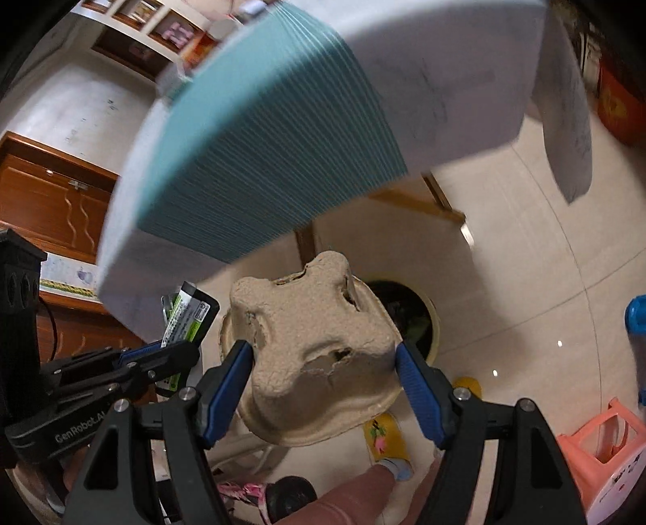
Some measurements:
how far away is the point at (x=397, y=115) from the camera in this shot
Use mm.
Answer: 136 mm.
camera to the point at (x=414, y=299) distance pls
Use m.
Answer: 0.470 m.
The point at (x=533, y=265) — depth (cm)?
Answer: 49.8 cm.
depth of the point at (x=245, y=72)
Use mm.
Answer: 128 mm.
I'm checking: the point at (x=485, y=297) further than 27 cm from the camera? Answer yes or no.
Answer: Yes.
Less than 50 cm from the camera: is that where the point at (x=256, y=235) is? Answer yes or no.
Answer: Yes.
